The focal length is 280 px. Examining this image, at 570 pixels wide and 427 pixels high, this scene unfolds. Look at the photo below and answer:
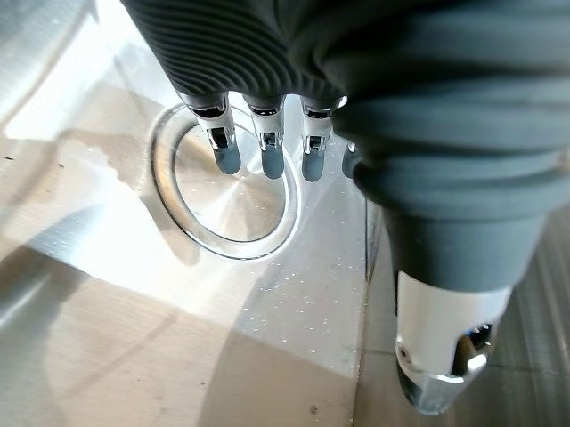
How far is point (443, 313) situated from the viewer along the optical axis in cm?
6.4

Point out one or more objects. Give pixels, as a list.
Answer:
- round drain (226, 200)

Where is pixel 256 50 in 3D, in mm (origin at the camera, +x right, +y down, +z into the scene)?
(-9, -48, 74)

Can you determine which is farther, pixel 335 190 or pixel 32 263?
pixel 335 190

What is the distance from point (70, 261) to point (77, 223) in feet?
0.074

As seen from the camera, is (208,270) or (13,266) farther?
(208,270)

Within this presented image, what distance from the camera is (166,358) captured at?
0.179m

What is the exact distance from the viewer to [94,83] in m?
0.189

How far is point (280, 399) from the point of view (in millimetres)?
231

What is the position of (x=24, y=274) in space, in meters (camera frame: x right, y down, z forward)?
(-0.136, 0.023, 0.141)

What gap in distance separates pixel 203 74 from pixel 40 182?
0.133m

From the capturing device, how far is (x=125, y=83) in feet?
0.664

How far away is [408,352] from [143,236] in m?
0.174

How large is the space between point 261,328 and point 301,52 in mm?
215

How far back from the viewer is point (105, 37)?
20.1 centimetres

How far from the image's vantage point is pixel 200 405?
18.6cm

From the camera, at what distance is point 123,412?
15.6cm

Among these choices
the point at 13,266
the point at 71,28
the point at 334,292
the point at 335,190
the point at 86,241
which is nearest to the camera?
the point at 13,266
